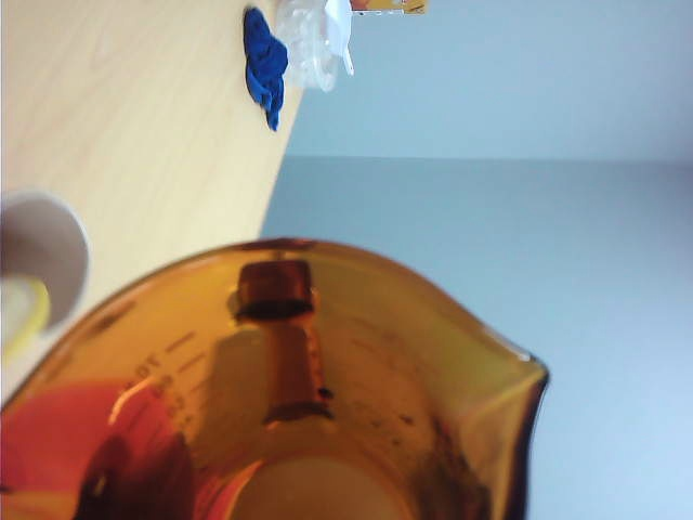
| the blue cloth near <264, 65> distance from viewpoint | 72 centimetres |
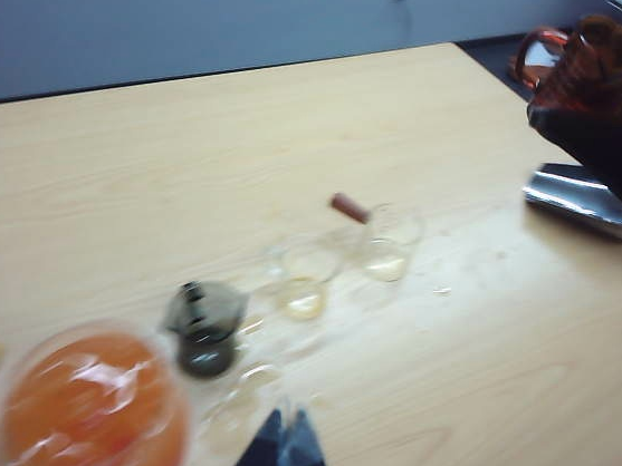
| the shiny metal vessel near <583, 198> distance from viewpoint | 62 centimetres |
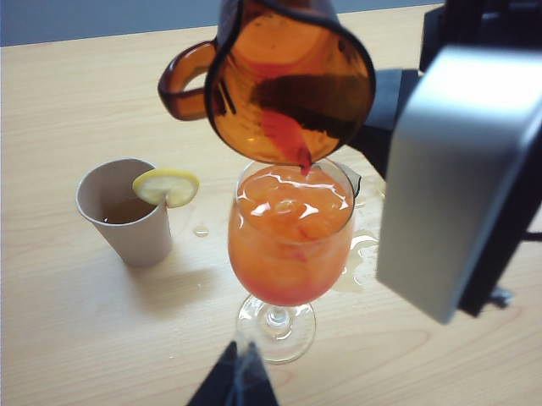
| the lemon slice near <167, 183> distance from viewpoint | 32 centimetres |
